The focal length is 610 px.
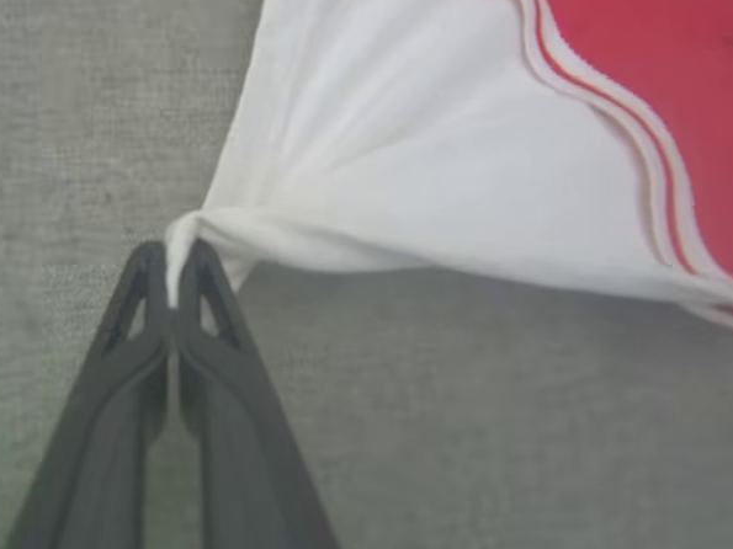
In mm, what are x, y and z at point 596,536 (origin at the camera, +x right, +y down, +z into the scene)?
(48, 56, 150)

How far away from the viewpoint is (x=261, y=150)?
0.13m

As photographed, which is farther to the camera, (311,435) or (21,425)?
(311,435)

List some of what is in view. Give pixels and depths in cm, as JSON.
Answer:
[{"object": "garment", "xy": [704, 1], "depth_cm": 22.9}]

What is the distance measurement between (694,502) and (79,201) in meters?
0.15

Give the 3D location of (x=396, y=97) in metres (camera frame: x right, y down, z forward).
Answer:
(0.008, -0.045, 0.156)

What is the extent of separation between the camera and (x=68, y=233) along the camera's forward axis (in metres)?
0.12

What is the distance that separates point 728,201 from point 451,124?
0.272ft

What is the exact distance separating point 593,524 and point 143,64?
150 millimetres

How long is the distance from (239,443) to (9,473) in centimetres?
6.7

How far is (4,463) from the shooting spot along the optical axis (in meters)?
0.10

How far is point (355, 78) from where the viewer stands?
0.15 metres

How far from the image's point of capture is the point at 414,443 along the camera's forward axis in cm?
14.0

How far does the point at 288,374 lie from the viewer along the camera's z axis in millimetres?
133

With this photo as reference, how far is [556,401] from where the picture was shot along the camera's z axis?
0.16 meters

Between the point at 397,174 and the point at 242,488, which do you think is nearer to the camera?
the point at 242,488

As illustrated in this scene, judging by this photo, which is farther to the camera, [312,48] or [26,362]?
[312,48]

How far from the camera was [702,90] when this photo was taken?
8.14 inches
